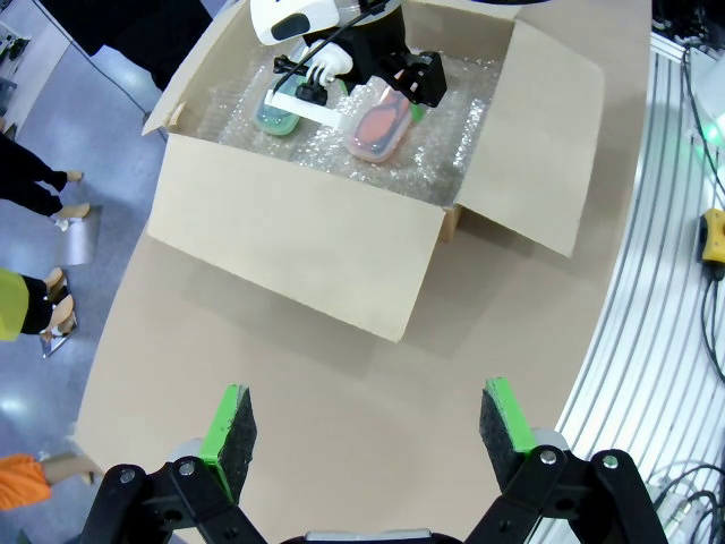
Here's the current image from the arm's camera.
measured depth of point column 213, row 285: 492 millimetres.
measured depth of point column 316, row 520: 412 millimetres.
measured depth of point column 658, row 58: 573 millimetres.
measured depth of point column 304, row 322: 459 millimetres.
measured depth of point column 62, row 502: 1483 millimetres.
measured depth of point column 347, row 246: 377 millimetres.
